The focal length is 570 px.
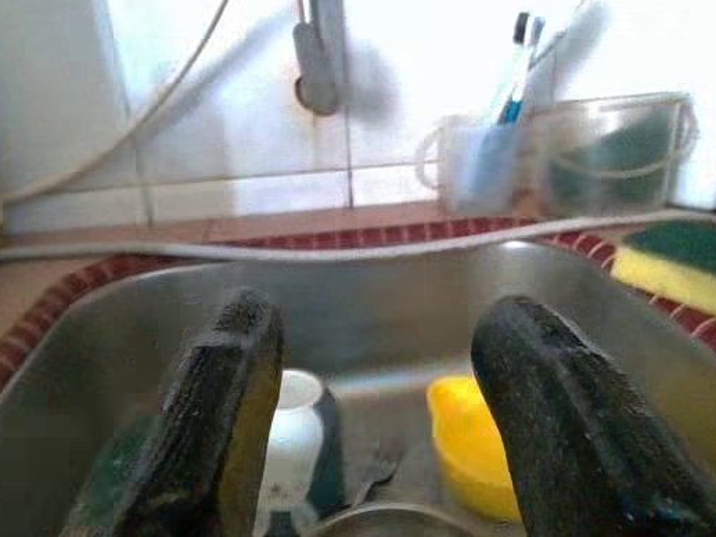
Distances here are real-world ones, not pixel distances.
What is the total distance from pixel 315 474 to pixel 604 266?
0.252m

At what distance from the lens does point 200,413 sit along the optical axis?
0.064m

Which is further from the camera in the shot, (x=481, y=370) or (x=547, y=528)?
(x=481, y=370)

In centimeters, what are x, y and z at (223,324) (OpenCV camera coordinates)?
(-2.1, 0.9, 8.5)

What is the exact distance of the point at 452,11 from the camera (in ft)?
1.588

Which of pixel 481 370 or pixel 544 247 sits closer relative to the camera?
pixel 481 370

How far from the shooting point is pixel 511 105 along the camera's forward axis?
456 mm

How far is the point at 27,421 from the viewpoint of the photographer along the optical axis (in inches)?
12.27

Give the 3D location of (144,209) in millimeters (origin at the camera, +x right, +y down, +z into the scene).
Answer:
(-198, -54, 512)

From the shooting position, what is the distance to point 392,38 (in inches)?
19.12

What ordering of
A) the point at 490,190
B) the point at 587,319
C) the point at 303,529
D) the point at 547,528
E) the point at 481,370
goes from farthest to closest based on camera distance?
the point at 490,190 > the point at 587,319 > the point at 303,529 > the point at 481,370 > the point at 547,528

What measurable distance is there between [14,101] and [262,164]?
21.2cm

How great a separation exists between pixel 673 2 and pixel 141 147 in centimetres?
46.1

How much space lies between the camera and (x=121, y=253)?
0.450 metres

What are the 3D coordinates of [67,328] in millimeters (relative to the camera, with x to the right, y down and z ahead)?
(-201, 42, 376)

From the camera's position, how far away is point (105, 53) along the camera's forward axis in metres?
0.458

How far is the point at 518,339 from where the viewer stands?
0.290ft

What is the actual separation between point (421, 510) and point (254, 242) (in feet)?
0.802

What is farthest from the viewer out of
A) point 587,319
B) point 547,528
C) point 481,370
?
point 587,319

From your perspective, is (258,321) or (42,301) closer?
(258,321)

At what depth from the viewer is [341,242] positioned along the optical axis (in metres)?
0.466

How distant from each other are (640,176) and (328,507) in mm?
337

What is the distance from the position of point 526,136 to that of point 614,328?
0.568 ft
